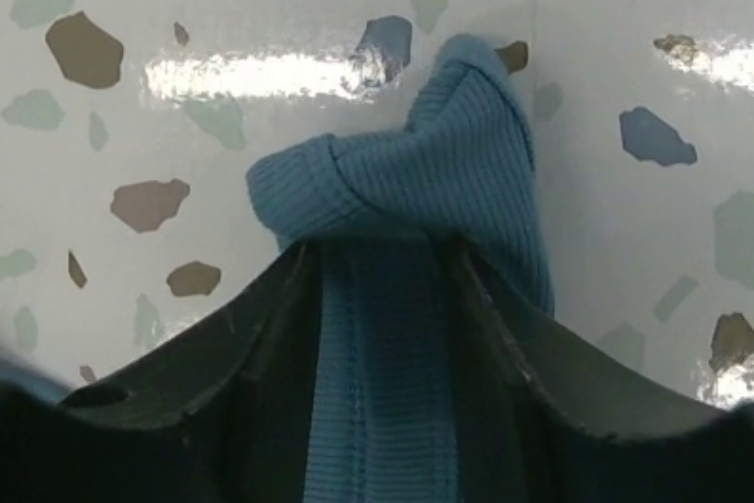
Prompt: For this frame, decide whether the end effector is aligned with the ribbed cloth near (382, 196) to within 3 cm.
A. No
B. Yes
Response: B.

